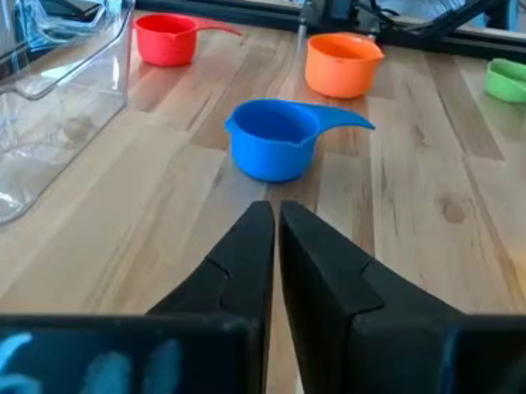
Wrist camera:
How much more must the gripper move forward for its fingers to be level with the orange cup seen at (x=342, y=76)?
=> The orange cup seen at (x=342, y=76): 409mm.
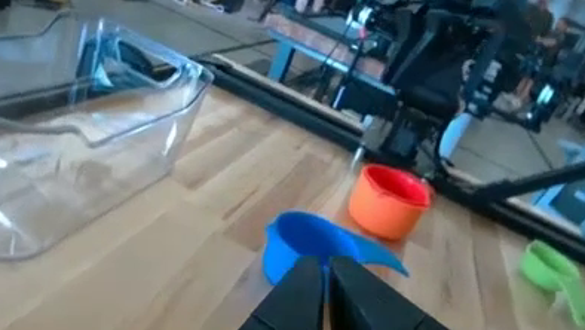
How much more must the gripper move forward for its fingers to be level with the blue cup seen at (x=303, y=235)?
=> The blue cup seen at (x=303, y=235): 292mm.
